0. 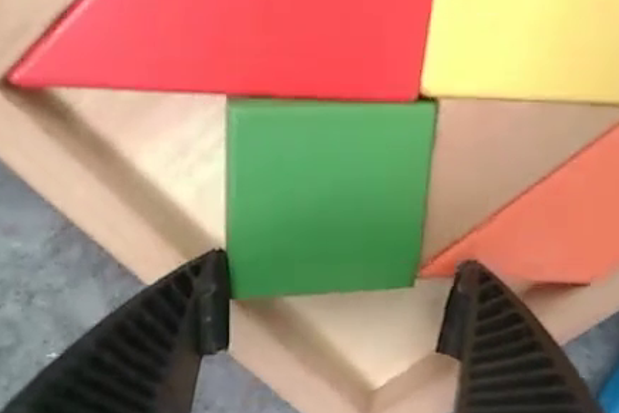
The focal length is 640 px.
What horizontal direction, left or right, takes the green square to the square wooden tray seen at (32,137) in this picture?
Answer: Left
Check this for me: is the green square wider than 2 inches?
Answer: No
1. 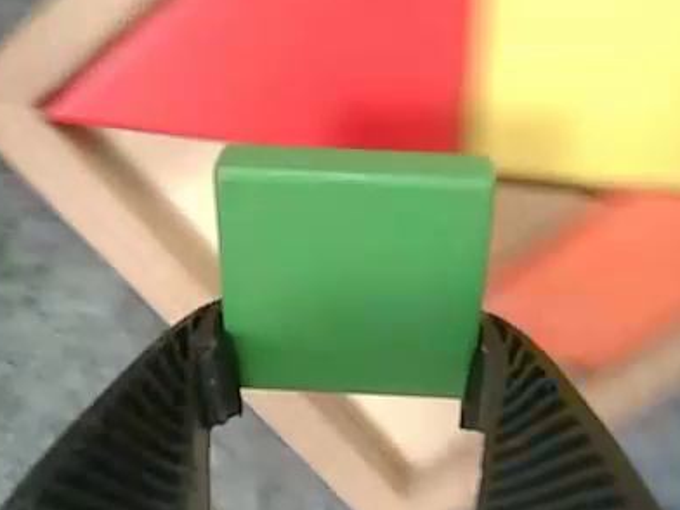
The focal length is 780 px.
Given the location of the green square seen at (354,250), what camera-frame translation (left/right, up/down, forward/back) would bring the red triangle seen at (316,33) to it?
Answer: 0.3 inches to the right / 1.4 inches down / 1.0 inches back
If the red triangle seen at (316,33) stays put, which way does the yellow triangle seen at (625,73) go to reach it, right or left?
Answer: Left
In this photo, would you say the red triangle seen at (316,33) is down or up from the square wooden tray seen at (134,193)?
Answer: Up
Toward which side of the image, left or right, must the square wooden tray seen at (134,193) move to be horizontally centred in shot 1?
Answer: Right
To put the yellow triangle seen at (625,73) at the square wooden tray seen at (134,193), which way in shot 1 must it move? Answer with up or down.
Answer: Down
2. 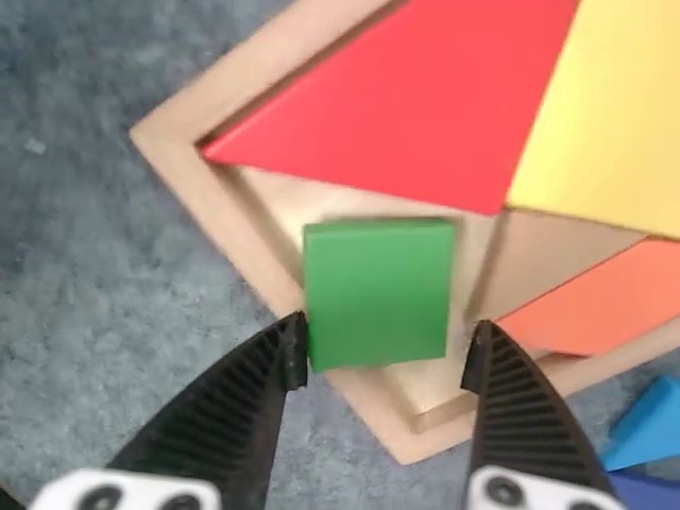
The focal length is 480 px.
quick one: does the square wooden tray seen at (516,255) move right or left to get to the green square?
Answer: Left
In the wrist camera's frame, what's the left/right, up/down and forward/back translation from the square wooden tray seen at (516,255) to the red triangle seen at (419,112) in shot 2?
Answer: 1.1 inches to the left / 1.2 inches up / 0.7 inches back
